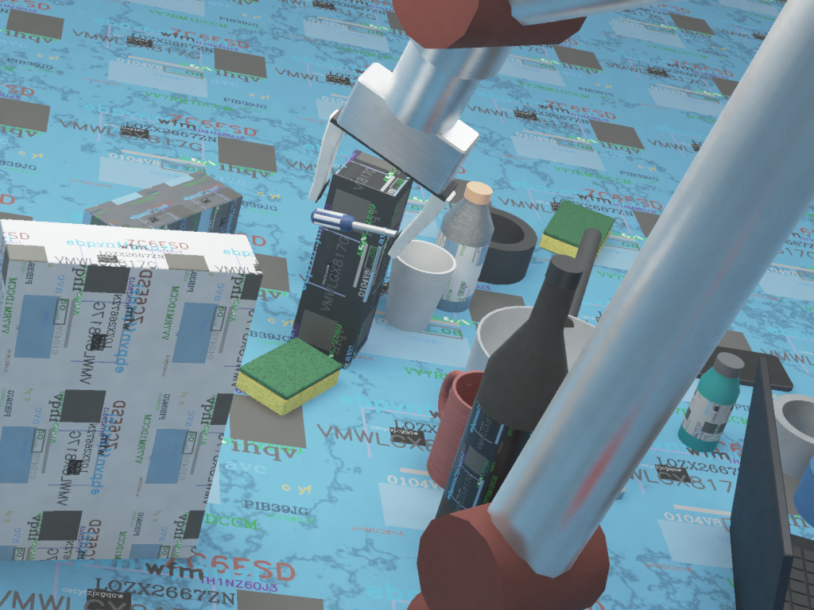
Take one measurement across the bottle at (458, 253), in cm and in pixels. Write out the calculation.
Physical span ≈ 15.6 cm
Endpoints: (441, 310), (481, 183)
Span in pixels = √((481 - 441)² + (310 - 183)²) = 133 px
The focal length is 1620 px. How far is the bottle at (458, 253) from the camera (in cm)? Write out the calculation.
Distance from the camera = focal length · physical span / span in pixels = 1620 · 15.6 / 133 = 190.0 cm
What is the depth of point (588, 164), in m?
2.338
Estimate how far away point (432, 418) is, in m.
1.677
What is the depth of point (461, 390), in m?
1.590
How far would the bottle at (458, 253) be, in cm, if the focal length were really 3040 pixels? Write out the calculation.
Distance from the camera = focal length · physical span / span in pixels = 3040 · 15.6 / 133 = 356.6 cm
